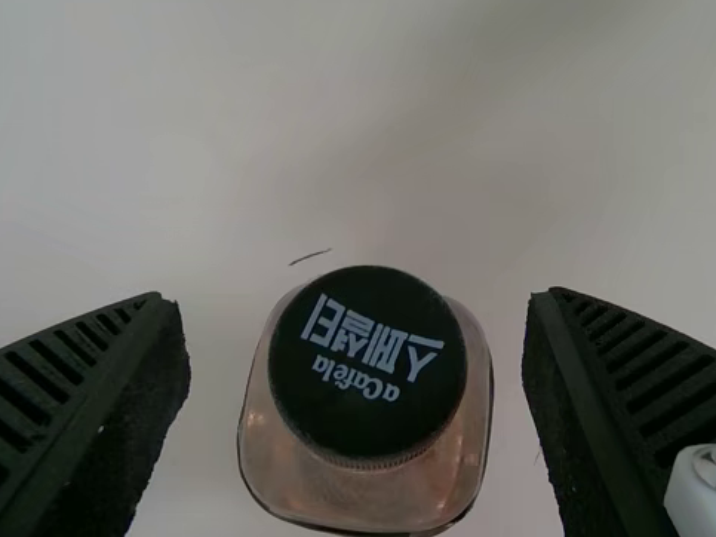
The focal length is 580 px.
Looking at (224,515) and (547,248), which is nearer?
(224,515)

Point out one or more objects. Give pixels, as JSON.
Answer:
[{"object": "upright coffee bottle", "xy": [365, 383]}]

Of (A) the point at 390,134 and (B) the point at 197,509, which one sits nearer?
(B) the point at 197,509

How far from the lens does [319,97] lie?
33.7 centimetres

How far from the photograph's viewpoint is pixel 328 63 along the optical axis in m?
0.346

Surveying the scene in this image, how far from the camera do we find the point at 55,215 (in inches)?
12.24

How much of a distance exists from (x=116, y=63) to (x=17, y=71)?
0.057 m

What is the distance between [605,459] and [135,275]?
26.6 centimetres

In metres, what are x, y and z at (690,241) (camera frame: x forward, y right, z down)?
(0.300, 0.180, -0.015)

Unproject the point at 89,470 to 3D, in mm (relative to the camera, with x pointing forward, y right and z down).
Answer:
(82, -37, 28)

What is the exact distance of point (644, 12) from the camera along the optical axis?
0.359 meters

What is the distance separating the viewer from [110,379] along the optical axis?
0.095 meters

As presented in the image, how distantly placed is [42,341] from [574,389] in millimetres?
89

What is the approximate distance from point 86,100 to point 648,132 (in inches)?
12.84

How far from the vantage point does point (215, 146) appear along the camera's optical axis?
325 millimetres

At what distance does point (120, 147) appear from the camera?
32.6 cm

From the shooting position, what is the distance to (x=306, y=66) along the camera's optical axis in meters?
0.346

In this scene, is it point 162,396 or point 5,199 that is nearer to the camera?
point 162,396
